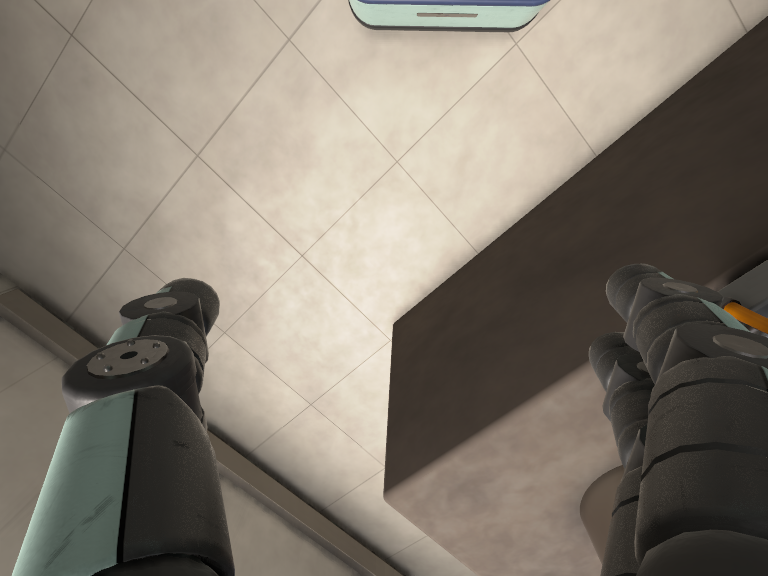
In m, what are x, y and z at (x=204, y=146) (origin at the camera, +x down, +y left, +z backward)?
(-0.446, 0.566, -1.139)

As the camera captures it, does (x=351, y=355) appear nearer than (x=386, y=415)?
Yes

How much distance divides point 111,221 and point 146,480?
1510 millimetres

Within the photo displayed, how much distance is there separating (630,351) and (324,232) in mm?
1142

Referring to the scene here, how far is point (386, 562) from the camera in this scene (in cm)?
181.4

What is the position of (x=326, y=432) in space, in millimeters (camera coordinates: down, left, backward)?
(614, 244, -1535)

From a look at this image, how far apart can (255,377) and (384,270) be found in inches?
27.32

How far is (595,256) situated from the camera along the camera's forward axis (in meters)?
0.727

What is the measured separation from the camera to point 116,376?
0.268 ft

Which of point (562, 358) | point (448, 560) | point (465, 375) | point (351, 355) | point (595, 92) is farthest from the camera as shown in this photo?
point (448, 560)

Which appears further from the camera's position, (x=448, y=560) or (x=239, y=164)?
(x=448, y=560)

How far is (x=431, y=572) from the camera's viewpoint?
1833mm

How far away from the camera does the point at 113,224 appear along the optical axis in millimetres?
1247

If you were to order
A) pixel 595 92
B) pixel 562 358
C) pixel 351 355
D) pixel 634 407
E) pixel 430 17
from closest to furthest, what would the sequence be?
pixel 634 407 → pixel 562 358 → pixel 430 17 → pixel 595 92 → pixel 351 355

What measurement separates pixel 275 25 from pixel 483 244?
0.891 metres

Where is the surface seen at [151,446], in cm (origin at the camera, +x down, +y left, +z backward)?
(2.9, 4.2, -6.5)

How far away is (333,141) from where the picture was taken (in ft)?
3.658

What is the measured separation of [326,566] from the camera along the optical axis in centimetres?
155.2

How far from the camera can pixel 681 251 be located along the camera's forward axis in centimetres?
57.3

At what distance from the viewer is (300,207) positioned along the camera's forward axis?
1.194m

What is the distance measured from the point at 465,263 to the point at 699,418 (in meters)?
1.203

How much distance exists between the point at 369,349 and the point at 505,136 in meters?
0.859

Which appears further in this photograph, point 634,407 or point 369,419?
point 369,419
